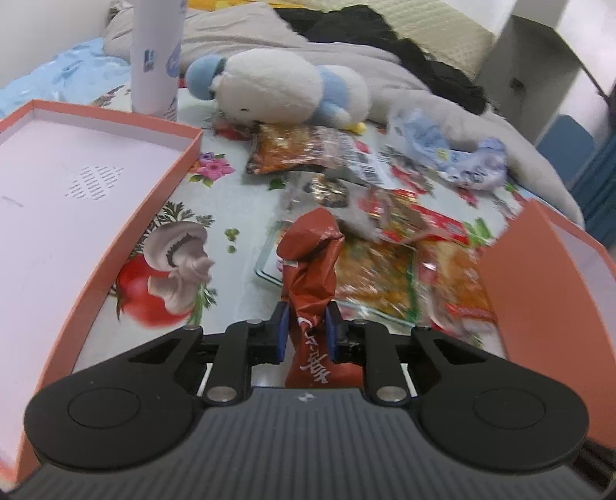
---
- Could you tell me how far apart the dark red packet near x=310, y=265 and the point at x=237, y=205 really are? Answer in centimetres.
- 13.1 centimeters
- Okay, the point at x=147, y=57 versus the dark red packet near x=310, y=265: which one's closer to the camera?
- the dark red packet near x=310, y=265
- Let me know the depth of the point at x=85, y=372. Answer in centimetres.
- 5.5 centimeters
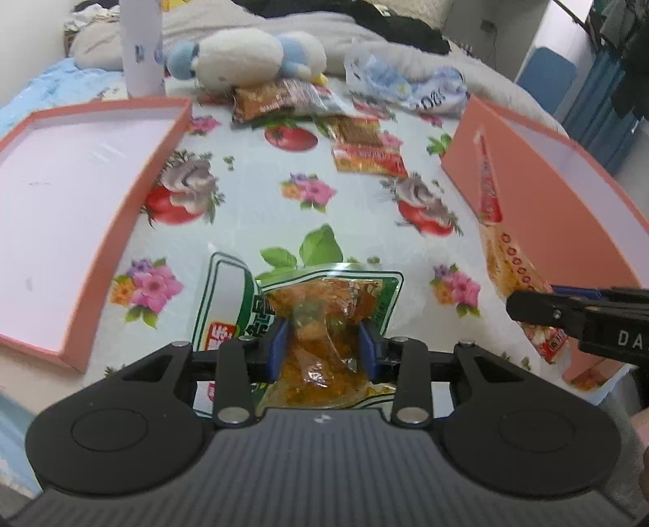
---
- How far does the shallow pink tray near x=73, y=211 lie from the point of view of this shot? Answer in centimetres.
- 22.2 centimeters
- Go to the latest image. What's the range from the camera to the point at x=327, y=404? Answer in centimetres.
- 14.1 centimeters
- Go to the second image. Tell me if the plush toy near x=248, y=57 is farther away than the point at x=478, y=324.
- yes
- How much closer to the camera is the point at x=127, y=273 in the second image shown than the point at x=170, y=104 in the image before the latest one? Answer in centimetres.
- 8.4 centimeters
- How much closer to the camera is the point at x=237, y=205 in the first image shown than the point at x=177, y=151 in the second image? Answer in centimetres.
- 4.3 centimeters
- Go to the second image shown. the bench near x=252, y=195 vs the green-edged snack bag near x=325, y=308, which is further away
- the bench
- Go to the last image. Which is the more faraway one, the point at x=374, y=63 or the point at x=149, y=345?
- the point at x=374, y=63
